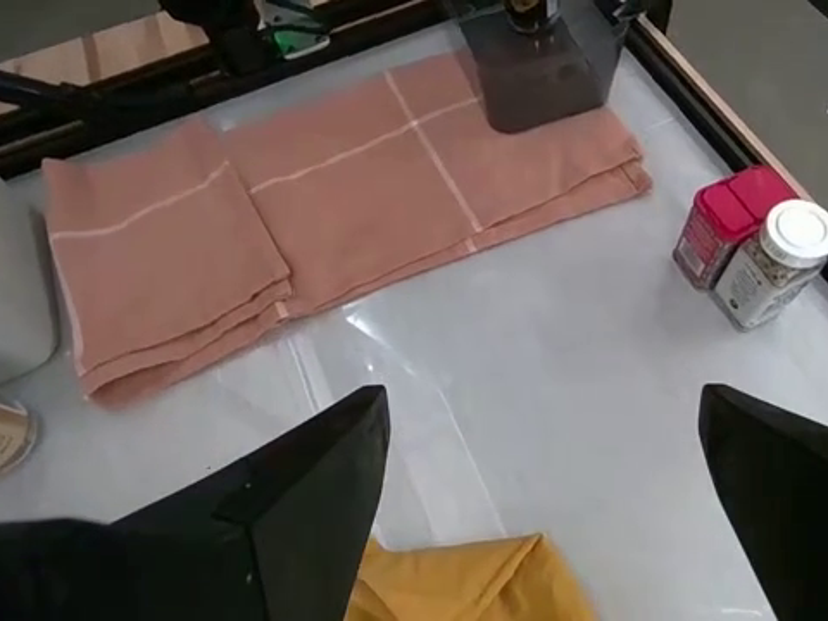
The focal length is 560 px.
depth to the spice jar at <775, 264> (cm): 37
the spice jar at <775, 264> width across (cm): 5
